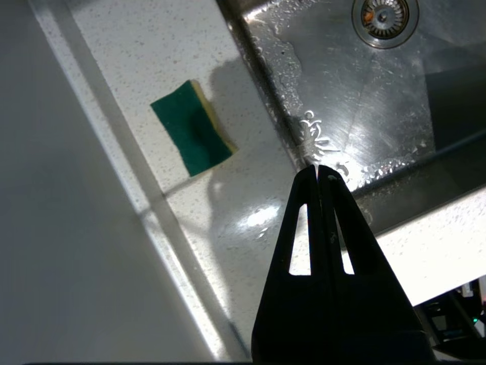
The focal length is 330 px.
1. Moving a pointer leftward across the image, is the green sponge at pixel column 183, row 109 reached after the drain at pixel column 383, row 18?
yes
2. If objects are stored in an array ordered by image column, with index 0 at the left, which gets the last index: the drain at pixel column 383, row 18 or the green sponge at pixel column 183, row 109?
the drain
